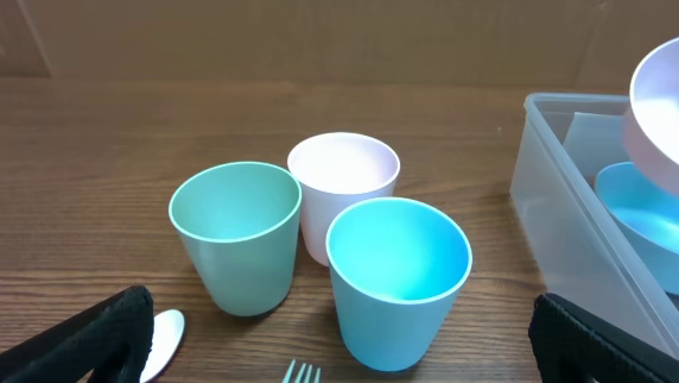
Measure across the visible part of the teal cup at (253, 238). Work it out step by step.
True size: about 9.9 cm
Opposite edges: (216, 166), (284, 297)
Apparent size = sqrt((284 - 216)^2 + (297 - 166)^2) = 148 px
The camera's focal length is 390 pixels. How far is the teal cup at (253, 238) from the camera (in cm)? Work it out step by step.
Distance = focal length * true size / apparent size = 390 * 9.9 / 148 = 26.1 cm
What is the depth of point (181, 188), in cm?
23.7
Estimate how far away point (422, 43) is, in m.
0.557
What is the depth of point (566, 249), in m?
0.253
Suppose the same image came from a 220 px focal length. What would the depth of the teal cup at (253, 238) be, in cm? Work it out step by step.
Distance = focal length * true size / apparent size = 220 * 9.9 / 148 = 14.7 cm
